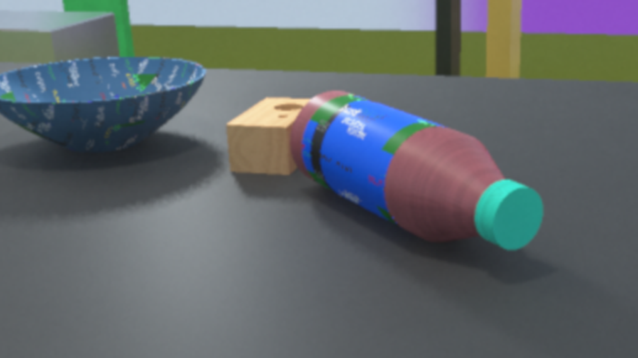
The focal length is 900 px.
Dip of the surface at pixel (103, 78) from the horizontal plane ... 50°
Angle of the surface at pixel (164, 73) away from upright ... 35°
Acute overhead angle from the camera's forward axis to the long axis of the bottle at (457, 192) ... 28°
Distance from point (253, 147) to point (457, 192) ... 19.2 centimeters
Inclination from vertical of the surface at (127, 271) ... 90°
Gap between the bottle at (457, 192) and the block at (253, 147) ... 3.0 centimeters
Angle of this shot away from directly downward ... 72°
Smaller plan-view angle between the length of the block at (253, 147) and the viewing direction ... 18°
